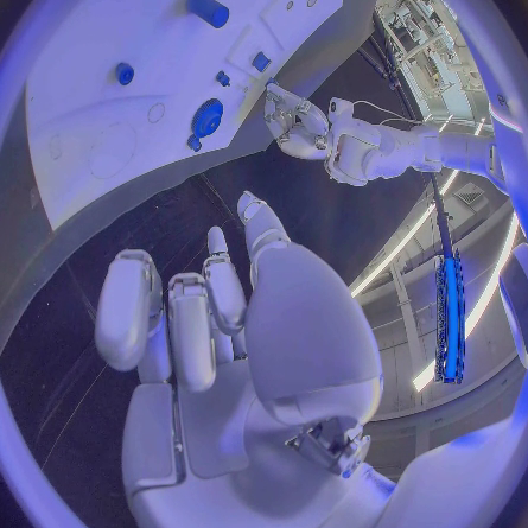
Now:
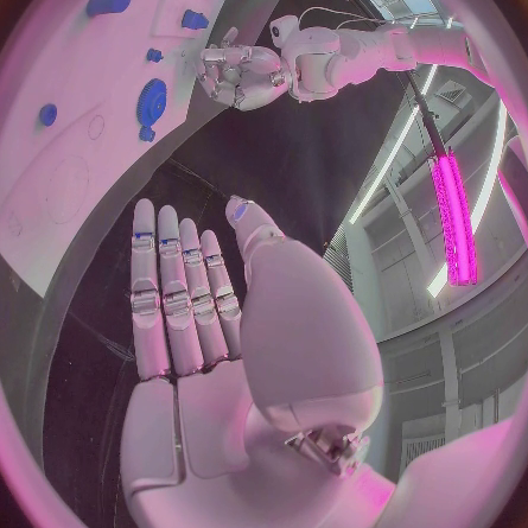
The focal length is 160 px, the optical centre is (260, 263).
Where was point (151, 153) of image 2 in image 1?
[191, 161]
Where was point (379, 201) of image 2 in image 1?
[381, 284]
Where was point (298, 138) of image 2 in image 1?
[319, 202]
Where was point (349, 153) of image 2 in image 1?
[363, 231]
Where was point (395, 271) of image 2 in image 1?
[384, 356]
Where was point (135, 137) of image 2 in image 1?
[184, 140]
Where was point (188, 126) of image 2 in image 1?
[227, 152]
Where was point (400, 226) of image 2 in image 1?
[397, 313]
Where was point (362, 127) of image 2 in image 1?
[380, 210]
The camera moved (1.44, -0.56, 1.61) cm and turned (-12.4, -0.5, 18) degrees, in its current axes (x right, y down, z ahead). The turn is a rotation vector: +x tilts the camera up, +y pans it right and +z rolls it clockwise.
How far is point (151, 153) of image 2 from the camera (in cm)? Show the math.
Same point in image 1: (191, 161)
Lens distortion: too large to triangulate
Estimated depth ≈ 24.7 cm
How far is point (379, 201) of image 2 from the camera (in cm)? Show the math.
Same point in image 1: (381, 284)
Lens distortion: too large to triangulate
Estimated depth ≈ 224.5 cm
